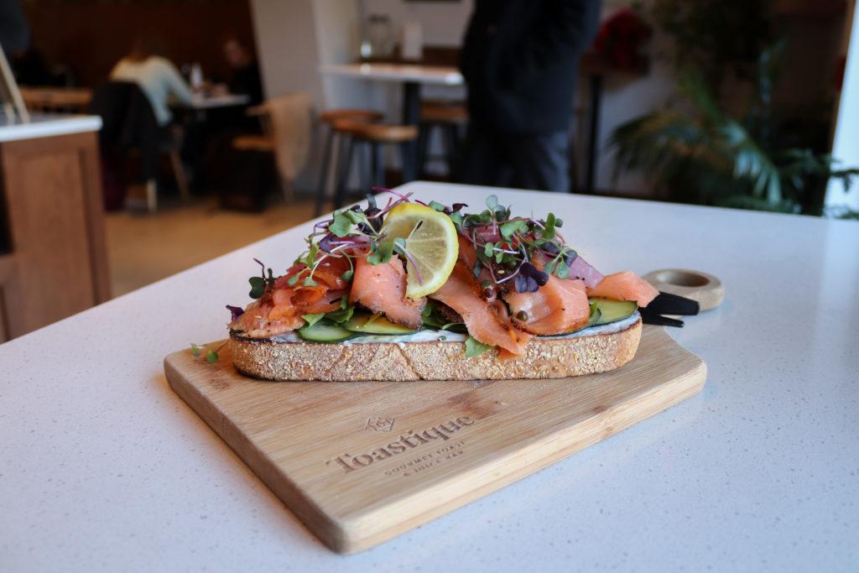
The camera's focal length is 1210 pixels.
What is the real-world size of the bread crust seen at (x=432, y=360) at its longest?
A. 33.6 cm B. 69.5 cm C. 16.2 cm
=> C
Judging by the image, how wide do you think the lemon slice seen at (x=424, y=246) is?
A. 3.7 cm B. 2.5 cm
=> A
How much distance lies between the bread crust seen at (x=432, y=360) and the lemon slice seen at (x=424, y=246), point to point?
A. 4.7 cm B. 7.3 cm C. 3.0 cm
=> A
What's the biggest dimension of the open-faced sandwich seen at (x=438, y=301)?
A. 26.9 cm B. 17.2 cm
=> B
